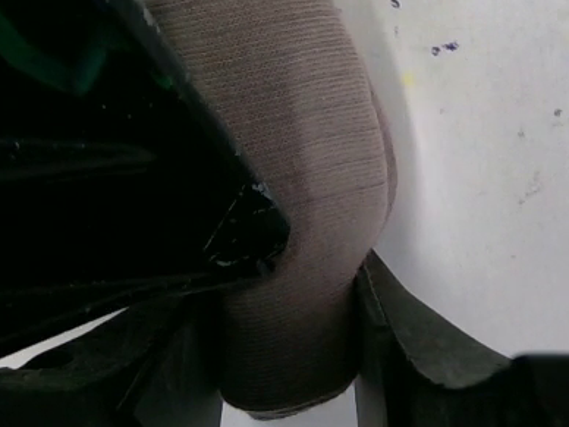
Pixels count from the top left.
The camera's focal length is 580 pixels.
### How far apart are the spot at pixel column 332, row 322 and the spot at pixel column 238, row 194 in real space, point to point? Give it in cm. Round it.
4 cm

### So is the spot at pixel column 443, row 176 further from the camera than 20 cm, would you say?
nope

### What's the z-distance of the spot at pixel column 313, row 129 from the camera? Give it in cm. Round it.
10 cm

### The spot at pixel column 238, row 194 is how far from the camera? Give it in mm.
86 mm

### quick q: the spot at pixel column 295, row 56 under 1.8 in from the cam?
nope

